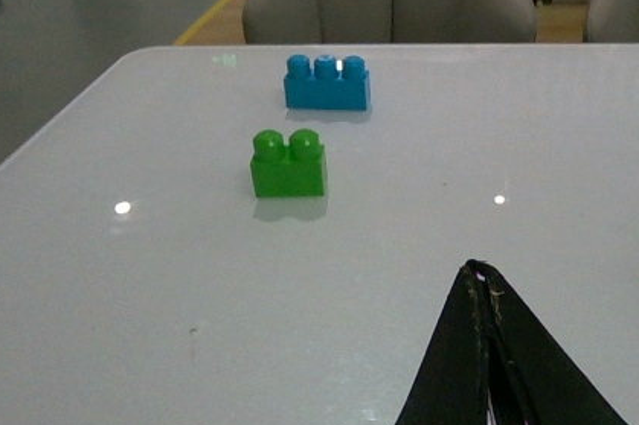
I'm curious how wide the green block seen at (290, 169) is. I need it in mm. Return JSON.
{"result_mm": 66}
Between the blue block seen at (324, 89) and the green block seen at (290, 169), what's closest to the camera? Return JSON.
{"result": "green block"}
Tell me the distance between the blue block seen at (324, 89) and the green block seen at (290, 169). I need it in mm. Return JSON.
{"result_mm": 175}
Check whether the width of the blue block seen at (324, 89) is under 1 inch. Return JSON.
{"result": false}
